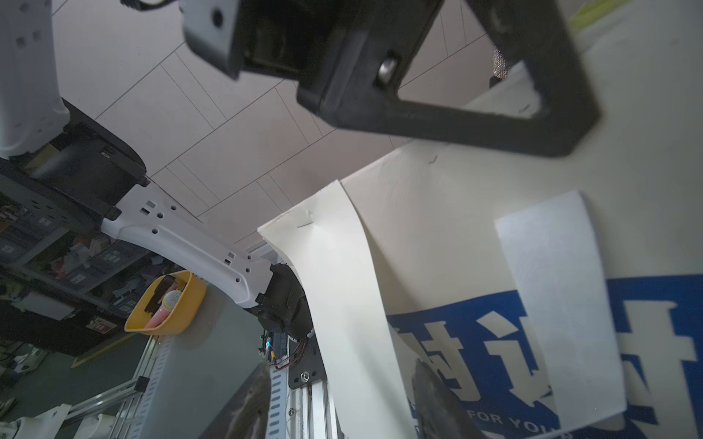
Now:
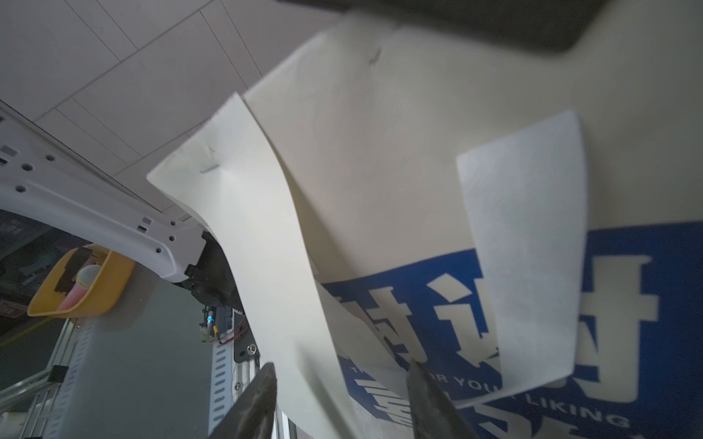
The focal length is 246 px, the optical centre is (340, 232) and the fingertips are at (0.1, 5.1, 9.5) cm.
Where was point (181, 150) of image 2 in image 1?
[288, 212]
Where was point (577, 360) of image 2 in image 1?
[630, 400]
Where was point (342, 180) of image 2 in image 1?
[409, 234]
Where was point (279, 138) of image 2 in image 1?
[363, 206]
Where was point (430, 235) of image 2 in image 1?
[480, 276]
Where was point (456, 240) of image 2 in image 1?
[500, 282]
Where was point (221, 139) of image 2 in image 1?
[318, 206]
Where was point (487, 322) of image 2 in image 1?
[536, 359]
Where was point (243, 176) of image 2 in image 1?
[331, 230]
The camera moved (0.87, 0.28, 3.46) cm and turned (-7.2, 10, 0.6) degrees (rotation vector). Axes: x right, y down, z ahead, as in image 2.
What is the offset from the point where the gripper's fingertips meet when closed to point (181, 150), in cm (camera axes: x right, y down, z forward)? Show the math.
In image 1: (288, 212)
Lens distortion: small
Without the rotation = (288, 212) rotated by (7.2, -10, -0.6) degrees = (239, 179)
Disparity in x = 239 - 181 = 58 px
Pixels from centre = 239 - 340 = -101 px
Depth = (focal length * move right - pixels from centre * move ahead) / disparity = (246 * 0.87 - (-101) * 3.46) / 58 = (214.02 - (-349.46)) / 58 = 563.48 / 58 = 9.7 cm
Right of the camera ~ -6.3 cm
Down from the camera ~ -3.0 cm
From the fingertips = (right, down, depth) - fingertips = (-6.3, -3.0, 9.7) - (0.1, 5.1, 9.5) = (-6.4, -8.1, 0.2) cm
Between the fingers? no
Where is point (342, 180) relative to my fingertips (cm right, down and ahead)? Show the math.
In image 1: (409, 234)
Lens distortion: small, but non-square pixels can throw off triangulation
Depth ~ 7.8 cm
Right of the camera ~ 0.1 cm
Down from the camera ~ -1.5 cm
From the fingertips = (right, down, depth) - fingertips = (0.1, -1.5, 7.8) - (0.1, 5.1, 9.5) = (0.0, -6.6, -1.7) cm
Between the fingers? no
